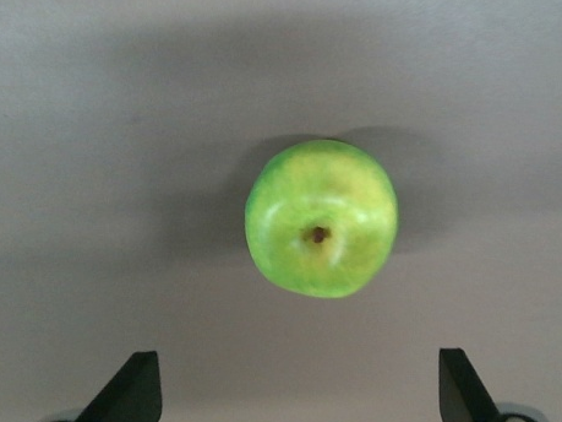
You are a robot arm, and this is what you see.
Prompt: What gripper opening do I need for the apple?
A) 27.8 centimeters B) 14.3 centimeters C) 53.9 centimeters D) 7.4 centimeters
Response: D

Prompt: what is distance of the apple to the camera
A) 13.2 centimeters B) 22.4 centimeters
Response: B

